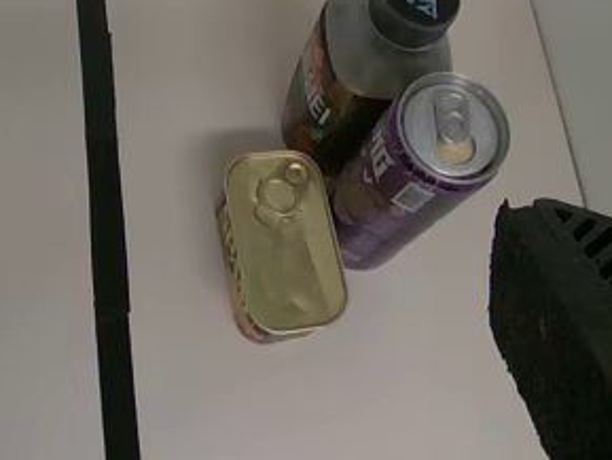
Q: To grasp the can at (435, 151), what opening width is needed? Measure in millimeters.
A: Around 51 mm, I'd say.
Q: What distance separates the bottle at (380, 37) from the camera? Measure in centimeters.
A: I'd say 39.3 cm.
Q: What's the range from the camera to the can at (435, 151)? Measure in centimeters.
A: Maybe 37.0 cm.
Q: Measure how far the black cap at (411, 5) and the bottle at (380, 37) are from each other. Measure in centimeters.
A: Around 2.3 cm.
